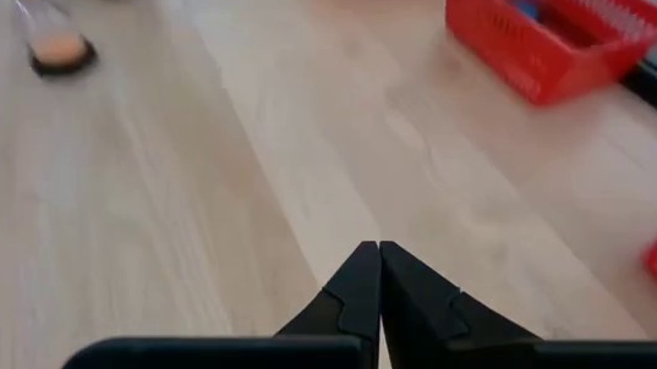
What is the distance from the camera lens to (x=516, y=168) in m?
0.26

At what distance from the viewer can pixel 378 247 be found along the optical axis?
0.333 ft

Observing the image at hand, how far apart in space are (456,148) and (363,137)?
0.208ft

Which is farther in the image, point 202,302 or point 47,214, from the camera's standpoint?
point 47,214

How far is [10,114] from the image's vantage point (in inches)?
10.93

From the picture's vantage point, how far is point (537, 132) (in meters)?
0.28

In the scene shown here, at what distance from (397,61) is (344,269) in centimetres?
27.4

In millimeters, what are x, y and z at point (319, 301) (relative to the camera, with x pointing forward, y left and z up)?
(70, 1, -21)

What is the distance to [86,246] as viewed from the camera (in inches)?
8.51

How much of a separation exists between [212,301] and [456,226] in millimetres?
140

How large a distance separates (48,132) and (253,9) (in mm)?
203

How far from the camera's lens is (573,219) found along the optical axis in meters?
0.23

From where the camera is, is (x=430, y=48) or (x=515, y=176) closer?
(x=515, y=176)

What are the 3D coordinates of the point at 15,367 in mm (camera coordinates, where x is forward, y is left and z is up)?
(178, 139, -81)

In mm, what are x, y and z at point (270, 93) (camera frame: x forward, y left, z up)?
(298, 43, 68)

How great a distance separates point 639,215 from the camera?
233 millimetres

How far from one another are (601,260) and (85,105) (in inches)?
13.65

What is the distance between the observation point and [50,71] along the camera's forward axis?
0.984 feet

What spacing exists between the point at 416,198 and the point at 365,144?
5.3 cm

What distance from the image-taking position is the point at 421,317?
6.5 cm

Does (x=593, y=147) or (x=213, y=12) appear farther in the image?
(x=213, y=12)

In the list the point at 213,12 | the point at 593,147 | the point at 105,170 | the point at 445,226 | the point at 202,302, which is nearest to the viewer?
the point at 202,302

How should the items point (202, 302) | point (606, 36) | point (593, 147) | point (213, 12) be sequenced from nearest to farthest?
1. point (202, 302)
2. point (593, 147)
3. point (606, 36)
4. point (213, 12)
